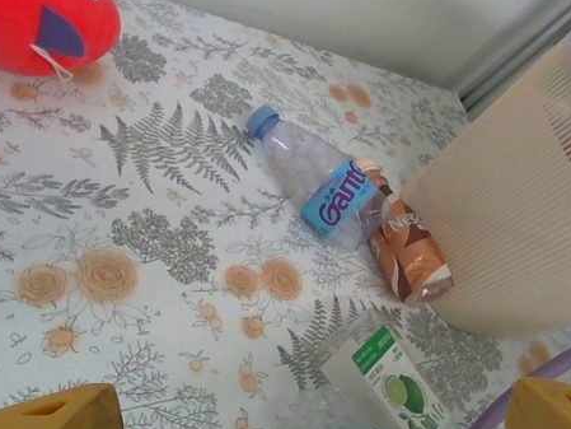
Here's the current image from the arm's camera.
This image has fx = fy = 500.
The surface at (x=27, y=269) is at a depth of 328 mm.
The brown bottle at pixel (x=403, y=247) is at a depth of 472 mm.
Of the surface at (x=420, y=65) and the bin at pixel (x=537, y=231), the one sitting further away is the surface at (x=420, y=65).
